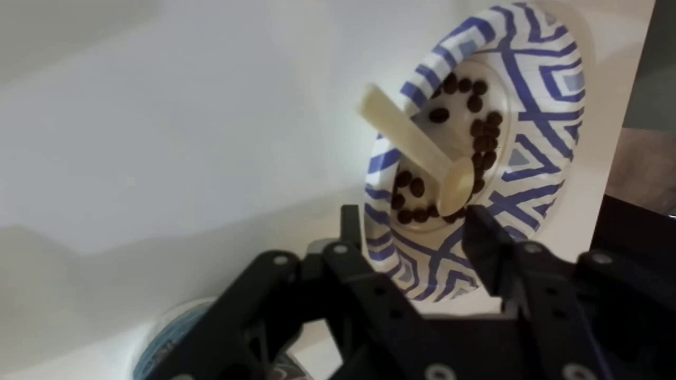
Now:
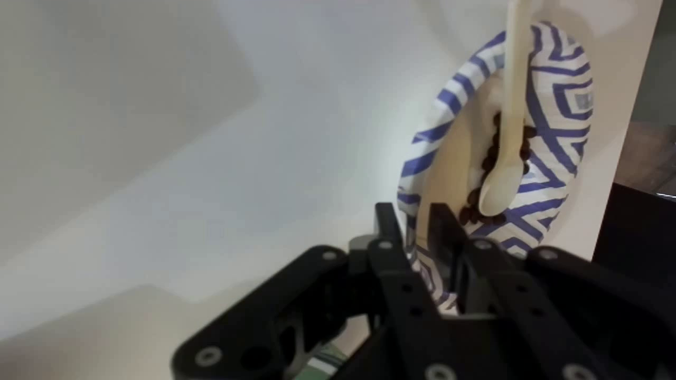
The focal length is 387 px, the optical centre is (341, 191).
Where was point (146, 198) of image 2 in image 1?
[11, 118]
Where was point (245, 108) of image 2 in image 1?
[141, 24]
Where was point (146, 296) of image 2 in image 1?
[19, 242]
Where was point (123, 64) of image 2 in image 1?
out of view
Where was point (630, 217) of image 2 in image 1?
[640, 237]
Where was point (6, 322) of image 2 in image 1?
out of view
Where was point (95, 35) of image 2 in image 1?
out of view
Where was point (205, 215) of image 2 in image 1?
[93, 150]
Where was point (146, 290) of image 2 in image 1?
[18, 234]
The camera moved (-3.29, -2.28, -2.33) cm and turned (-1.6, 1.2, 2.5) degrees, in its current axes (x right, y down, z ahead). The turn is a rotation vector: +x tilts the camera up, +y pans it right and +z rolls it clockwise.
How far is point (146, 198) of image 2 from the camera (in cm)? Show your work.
Same point in image 1: (11, 118)
Lens distortion: small
Corrected for the turn = (11, 118) rotated by (1.6, -1.2, -2.5) degrees = (-8, 120)
Disparity in x = -8 - 146 = -154 px
Pixels from centre = -8 - 341 = -349 px
Depth = (focal length × move right - pixels from centre × move ahead) / disparity = (387 × (-3.29) - (-349) × (-2.33)) / (-154) = (-1273.23 - 813.17) / (-154) = -2086.4 / (-154) = 13.5 cm
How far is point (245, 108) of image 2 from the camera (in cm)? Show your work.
Same point in image 1: (141, 24)
Lens distortion: small
Corrected for the turn = (141, 24) rotated by (1.6, -1.2, -2.5) degrees = (121, 18)
Disparity in x = 121 - 245 = -124 px
Pixels from centre = 121 - 341 = -220 px
Depth = (focal length × move right - pixels from centre × move ahead) / disparity = (387 × (-3.29) - (-220) × (-2.33)) / (-124) = (-1273.23 - 512.6) / (-124) = -1785.83 / (-124) = 14.4 cm
